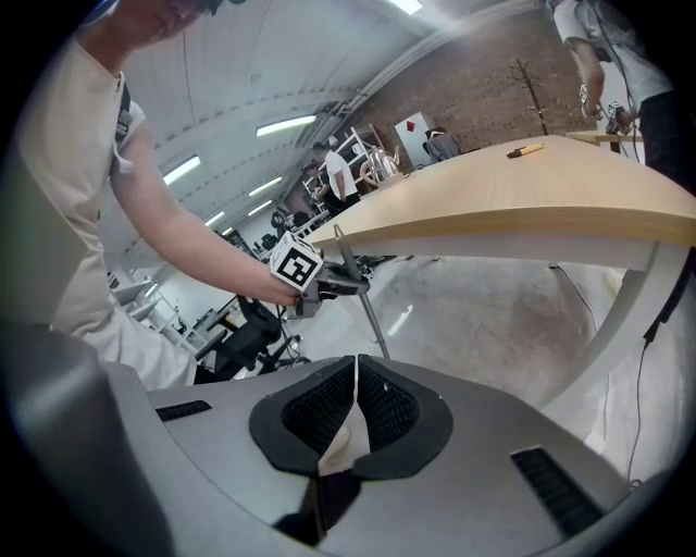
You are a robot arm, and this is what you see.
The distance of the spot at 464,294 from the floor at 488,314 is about 20.0 cm.
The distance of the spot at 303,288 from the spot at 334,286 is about 5.8 cm.
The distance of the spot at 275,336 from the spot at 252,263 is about 77.3 cm.
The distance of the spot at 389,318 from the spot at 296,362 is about 68.2 cm.
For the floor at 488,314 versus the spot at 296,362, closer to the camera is the floor at 488,314.
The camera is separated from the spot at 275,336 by 87.8 cm.
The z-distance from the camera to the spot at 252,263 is 25.6 cm.
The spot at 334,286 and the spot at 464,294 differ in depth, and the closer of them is the spot at 334,286.
